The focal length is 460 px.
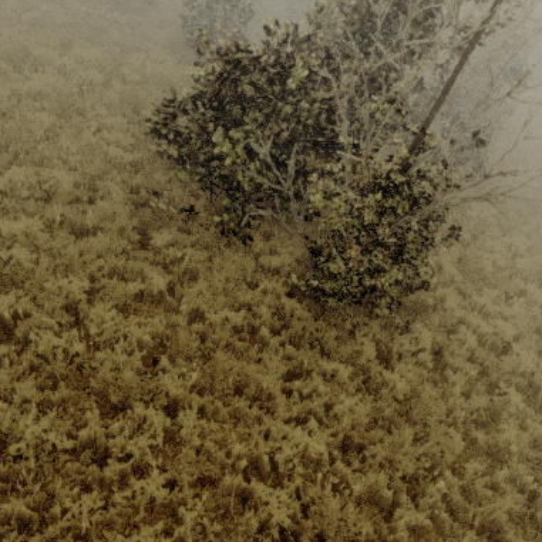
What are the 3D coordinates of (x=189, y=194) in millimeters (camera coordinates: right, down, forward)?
(-1587, -1590, 9498)

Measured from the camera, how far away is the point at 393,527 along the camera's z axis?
17.5 ft

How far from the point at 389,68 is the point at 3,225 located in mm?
6954

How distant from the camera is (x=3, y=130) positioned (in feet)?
30.6

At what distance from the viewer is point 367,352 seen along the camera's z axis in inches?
280

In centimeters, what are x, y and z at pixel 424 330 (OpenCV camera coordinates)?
(271, 103, 773)

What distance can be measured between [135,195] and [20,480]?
546 centimetres

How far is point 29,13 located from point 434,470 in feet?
57.2

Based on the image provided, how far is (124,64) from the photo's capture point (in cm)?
1460

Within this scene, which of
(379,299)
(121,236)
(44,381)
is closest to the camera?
(44,381)

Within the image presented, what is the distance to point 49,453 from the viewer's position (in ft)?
17.6

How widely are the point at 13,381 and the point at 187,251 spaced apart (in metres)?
3.00

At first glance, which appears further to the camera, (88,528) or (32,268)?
(32,268)

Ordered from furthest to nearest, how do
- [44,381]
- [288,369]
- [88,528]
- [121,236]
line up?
1. [121,236]
2. [288,369]
3. [44,381]
4. [88,528]

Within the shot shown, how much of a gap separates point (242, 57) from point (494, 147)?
676 inches

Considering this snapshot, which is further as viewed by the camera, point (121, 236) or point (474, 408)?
point (121, 236)

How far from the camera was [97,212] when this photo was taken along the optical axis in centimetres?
838

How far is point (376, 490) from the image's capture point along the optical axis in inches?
218

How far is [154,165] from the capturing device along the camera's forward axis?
9.94 metres

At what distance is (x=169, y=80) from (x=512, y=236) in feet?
38.4

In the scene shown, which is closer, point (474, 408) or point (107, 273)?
point (474, 408)

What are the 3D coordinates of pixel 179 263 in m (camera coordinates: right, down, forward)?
(-1.56, -0.15, 8.40)

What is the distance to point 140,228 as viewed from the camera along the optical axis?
8.57m
